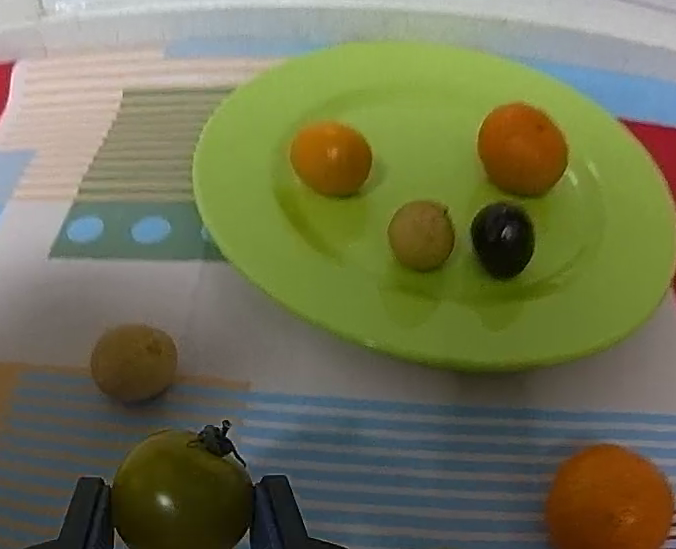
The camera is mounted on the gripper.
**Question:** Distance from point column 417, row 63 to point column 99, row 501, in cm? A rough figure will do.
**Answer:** Close to 29 cm.

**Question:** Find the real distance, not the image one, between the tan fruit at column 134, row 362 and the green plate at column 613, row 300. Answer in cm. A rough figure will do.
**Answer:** Approximately 18 cm.

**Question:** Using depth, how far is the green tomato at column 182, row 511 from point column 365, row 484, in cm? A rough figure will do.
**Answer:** Roughly 9 cm in a straight line.

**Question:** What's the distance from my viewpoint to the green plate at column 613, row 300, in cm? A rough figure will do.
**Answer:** I'd estimate 22 cm.

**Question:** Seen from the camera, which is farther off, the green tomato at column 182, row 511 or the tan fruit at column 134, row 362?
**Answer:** The tan fruit, I'd say.

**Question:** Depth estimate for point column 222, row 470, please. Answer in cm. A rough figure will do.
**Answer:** Looks like 11 cm.

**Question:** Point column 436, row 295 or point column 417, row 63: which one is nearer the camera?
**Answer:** I'd say point column 436, row 295.

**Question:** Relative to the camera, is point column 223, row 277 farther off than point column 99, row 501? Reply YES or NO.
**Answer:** YES.

